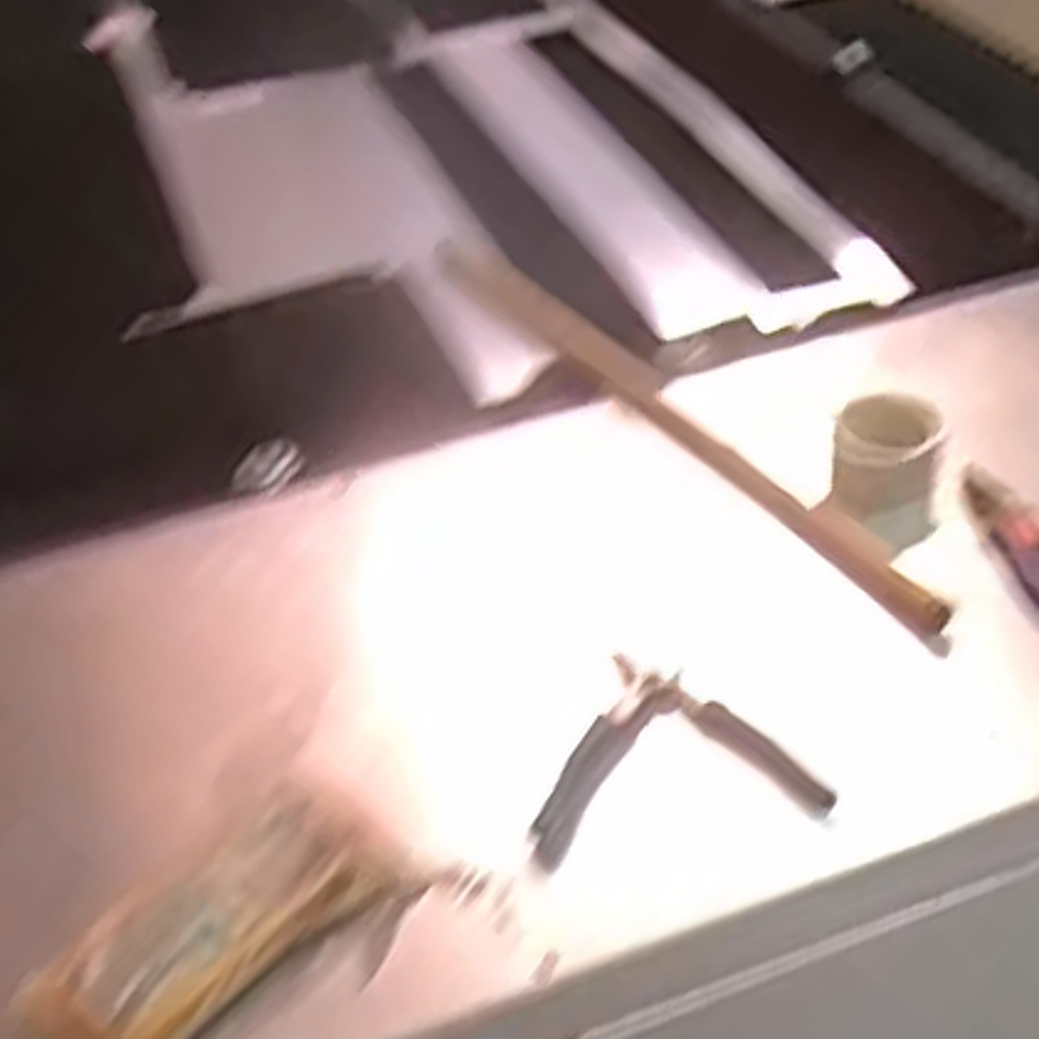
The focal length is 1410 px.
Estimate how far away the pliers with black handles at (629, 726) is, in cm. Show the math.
Endpoints: (544, 798), (837, 798)
Physical size ≈ 18.7 cm
Size in the image = 837 − 544 = 293 px
Distance from the camera = focal length × physical size ÷ size in the image = 1410 × 18.7 ÷ 293 = 90.0 cm
